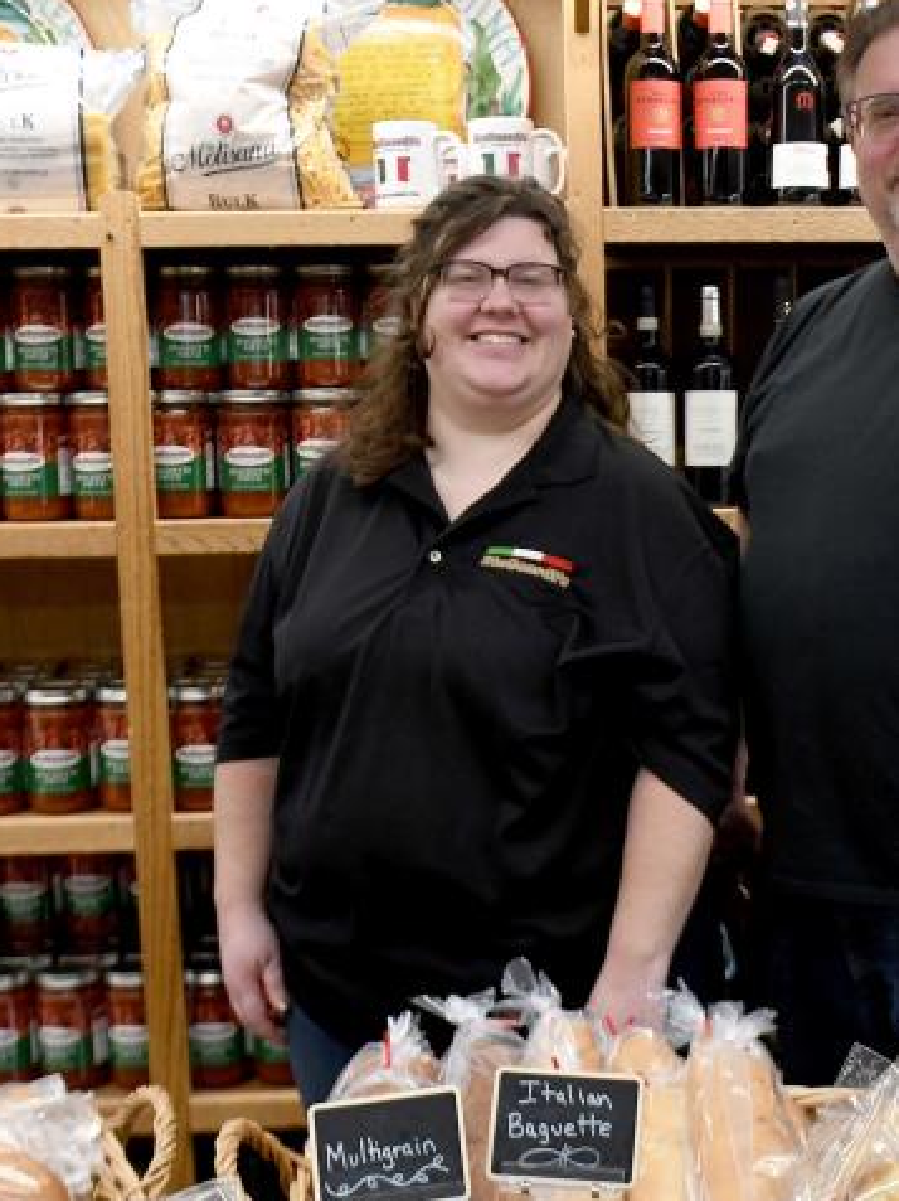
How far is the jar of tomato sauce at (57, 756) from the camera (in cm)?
277.9
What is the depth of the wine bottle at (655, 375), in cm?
277.1
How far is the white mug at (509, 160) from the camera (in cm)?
261.9
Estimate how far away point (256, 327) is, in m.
2.715
